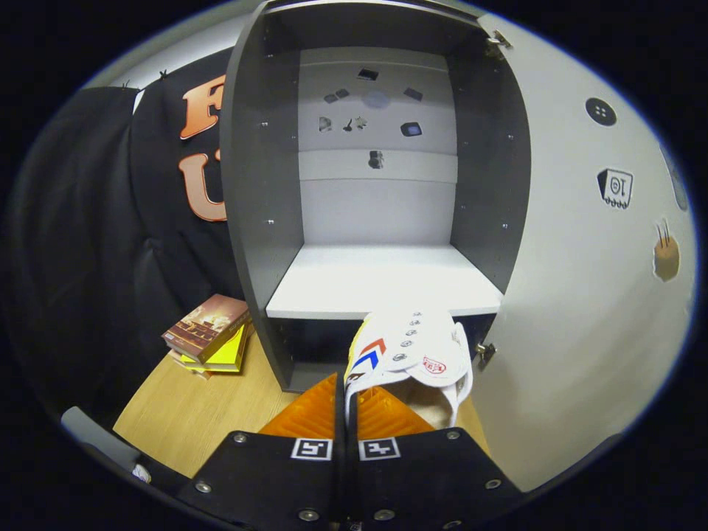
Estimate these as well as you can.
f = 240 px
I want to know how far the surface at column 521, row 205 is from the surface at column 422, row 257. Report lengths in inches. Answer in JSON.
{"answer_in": 9}
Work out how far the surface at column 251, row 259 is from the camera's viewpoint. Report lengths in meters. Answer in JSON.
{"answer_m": 0.27}
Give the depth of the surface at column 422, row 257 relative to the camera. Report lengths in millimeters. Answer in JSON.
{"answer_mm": 465}
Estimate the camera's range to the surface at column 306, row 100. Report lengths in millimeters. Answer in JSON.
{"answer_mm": 405}
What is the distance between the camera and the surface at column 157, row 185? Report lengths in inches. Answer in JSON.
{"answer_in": 25}
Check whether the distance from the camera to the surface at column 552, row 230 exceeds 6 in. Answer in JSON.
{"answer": true}
